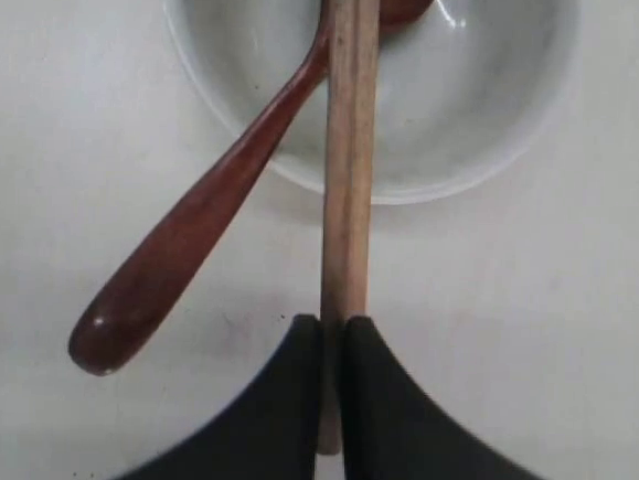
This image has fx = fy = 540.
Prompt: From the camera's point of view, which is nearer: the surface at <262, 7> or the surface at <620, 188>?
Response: The surface at <262, 7>.

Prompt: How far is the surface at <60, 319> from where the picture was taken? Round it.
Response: ~20 centimetres.

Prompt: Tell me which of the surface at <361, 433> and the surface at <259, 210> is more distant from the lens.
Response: The surface at <259, 210>.

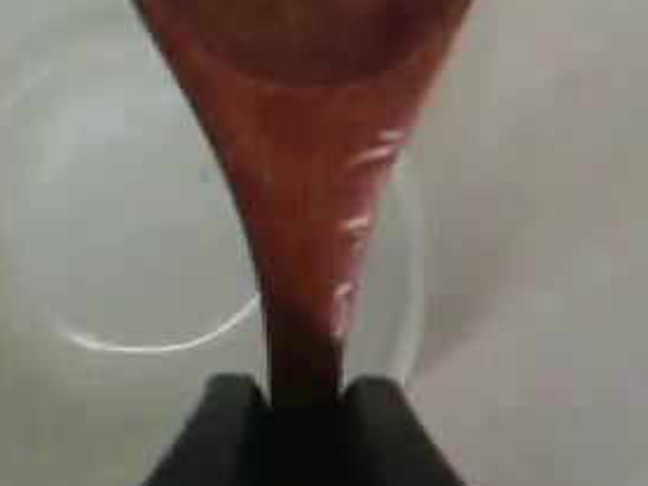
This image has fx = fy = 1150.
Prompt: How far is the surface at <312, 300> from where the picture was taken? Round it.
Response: ~11 centimetres.

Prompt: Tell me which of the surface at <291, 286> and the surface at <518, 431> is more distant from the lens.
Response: The surface at <518, 431>.

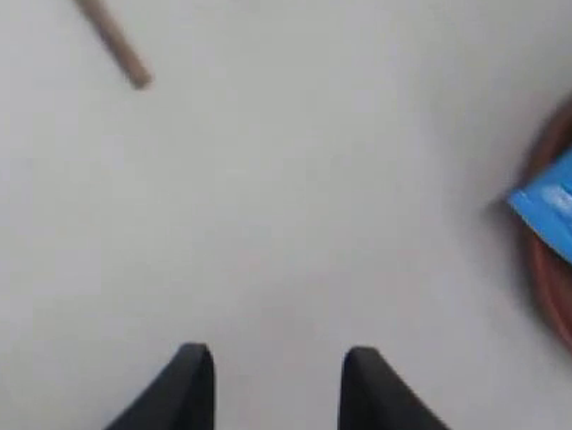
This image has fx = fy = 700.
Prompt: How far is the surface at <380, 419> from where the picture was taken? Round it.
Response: ~9 centimetres.

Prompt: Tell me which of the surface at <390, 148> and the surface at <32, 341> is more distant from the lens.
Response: The surface at <390, 148>.

